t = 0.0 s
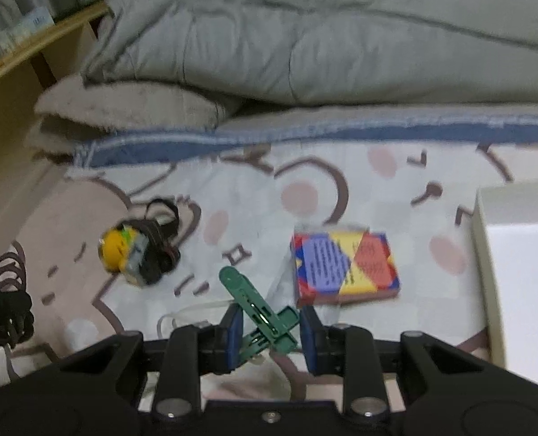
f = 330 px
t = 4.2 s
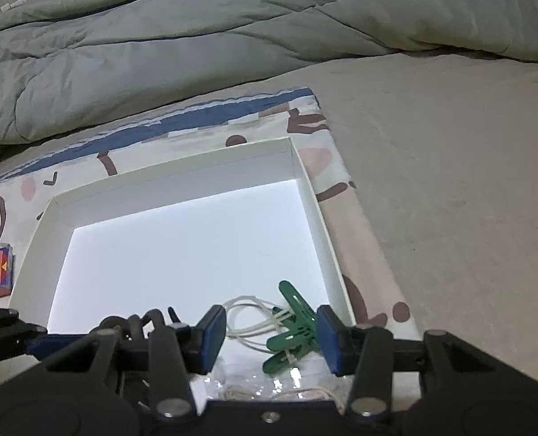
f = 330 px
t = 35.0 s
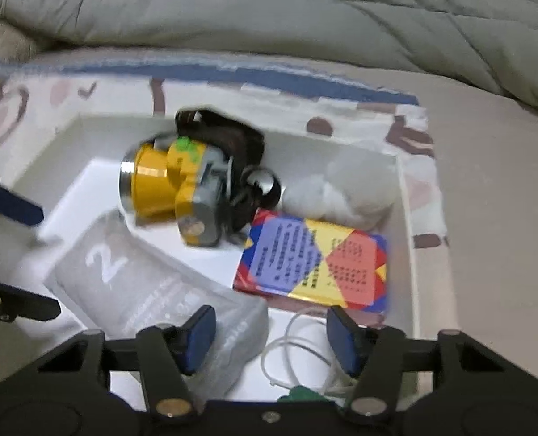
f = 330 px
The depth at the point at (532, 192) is eleven inches.
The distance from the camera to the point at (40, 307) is six inches.
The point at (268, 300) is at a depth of seven inches.
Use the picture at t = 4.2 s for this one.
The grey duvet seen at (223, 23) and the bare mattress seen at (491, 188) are nineteen inches apart.
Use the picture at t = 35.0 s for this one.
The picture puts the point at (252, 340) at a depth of seven inches.
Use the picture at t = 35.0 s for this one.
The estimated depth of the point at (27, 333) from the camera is seven inches.
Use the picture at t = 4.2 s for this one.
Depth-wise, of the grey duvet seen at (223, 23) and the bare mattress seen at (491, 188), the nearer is the bare mattress.
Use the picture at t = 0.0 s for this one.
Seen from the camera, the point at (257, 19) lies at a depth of twenty-two inches.
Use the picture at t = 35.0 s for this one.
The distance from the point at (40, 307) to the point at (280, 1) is nineteen inches.
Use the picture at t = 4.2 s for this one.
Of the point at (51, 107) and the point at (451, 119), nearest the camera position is the point at (451, 119).
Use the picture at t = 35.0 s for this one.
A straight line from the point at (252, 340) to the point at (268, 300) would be one inch long.
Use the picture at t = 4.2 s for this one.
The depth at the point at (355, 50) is twenty-one inches.
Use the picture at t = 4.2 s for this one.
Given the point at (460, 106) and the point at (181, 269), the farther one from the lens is the point at (460, 106).
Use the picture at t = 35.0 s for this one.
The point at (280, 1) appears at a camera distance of sixteen inches.
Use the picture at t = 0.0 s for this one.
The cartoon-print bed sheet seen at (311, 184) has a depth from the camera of fifteen inches.
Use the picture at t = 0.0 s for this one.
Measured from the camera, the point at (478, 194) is ten inches away.
